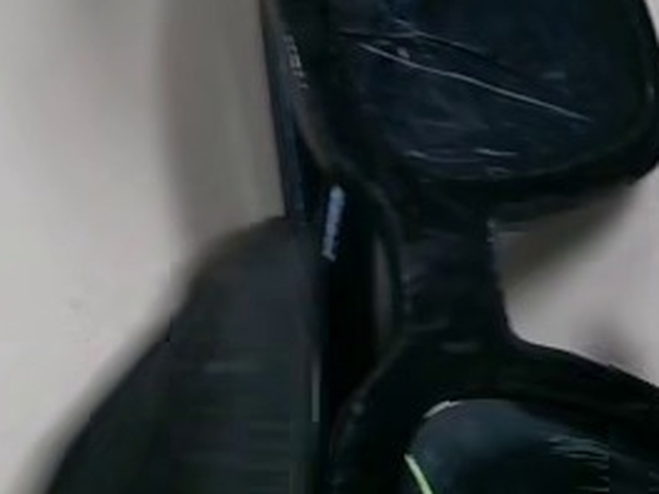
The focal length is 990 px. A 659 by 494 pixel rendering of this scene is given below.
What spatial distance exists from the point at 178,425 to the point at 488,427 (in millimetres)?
34

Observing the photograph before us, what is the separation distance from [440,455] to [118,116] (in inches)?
2.27

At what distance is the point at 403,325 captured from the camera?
0.097m

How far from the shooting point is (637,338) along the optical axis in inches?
4.44

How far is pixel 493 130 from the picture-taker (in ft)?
0.361

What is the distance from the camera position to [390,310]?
0.100 m

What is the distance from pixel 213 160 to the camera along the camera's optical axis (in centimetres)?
12.0

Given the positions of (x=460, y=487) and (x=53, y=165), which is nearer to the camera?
(x=460, y=487)

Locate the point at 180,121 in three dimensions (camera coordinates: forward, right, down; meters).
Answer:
(0.122, -0.018, -0.016)

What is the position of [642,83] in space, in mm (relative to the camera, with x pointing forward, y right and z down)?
(119, 39, -20)

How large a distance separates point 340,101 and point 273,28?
1.2 cm

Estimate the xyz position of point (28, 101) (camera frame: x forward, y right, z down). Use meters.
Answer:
(0.122, -0.036, -0.018)

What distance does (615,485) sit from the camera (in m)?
0.097

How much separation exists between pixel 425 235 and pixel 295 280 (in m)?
0.014

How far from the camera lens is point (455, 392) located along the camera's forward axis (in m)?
0.096

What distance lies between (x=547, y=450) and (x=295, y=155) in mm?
42

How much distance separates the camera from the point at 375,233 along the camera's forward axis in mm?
104

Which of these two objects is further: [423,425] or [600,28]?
[600,28]

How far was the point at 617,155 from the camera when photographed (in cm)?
11.4

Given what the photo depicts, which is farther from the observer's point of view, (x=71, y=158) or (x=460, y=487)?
(x=71, y=158)

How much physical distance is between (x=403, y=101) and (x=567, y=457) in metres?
0.042
